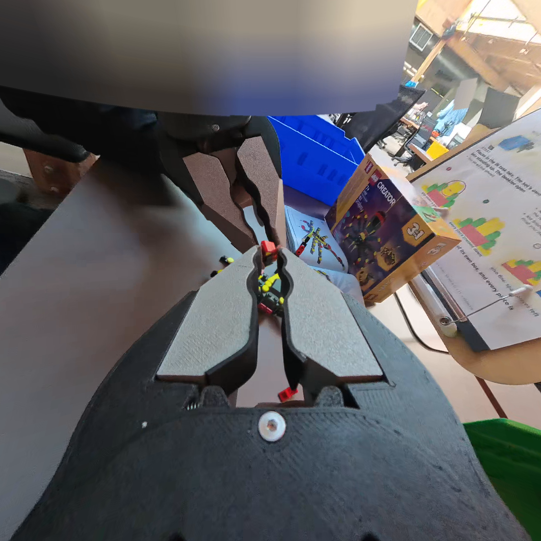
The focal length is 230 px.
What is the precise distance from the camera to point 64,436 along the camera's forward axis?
0.463 ft

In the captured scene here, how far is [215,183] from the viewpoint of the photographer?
0.553ft

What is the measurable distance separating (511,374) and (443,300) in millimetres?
96

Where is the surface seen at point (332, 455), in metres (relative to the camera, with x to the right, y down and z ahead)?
(0.012, 0.037, 0.045)

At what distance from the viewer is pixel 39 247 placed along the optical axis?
0.202 metres

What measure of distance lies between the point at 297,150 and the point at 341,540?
0.471m

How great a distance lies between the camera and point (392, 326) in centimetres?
34.6

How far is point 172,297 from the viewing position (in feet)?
0.741

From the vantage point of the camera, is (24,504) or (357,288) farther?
(357,288)

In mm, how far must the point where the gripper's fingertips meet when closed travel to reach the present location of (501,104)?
2273

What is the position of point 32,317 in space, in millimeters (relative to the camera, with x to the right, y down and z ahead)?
(-179, 35, 170)

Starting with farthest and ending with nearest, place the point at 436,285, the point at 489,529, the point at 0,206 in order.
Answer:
the point at 0,206, the point at 436,285, the point at 489,529

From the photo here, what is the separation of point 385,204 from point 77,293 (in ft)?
1.200

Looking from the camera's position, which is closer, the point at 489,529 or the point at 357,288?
the point at 489,529

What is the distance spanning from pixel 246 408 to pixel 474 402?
422 millimetres

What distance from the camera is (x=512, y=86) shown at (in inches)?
186.86

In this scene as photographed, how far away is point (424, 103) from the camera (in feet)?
16.145

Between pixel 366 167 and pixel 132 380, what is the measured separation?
0.407 metres

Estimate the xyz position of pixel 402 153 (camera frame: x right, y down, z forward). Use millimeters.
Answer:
(2865, -2552, 4937)

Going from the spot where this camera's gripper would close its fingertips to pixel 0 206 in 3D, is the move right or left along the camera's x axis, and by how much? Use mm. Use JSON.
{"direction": "left", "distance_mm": 430}

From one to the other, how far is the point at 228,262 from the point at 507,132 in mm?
462

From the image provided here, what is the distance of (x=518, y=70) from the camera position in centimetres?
462.2

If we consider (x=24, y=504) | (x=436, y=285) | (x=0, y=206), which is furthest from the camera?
(x=0, y=206)

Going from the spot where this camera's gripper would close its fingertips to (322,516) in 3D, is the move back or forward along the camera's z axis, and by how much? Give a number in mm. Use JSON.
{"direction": "back", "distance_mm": 114}

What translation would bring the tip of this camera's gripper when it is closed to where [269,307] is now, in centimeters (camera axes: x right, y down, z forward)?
(0.0, 5.5, 9.5)

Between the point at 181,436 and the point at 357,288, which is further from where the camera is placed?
the point at 357,288

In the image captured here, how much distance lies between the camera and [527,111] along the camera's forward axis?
14.455ft
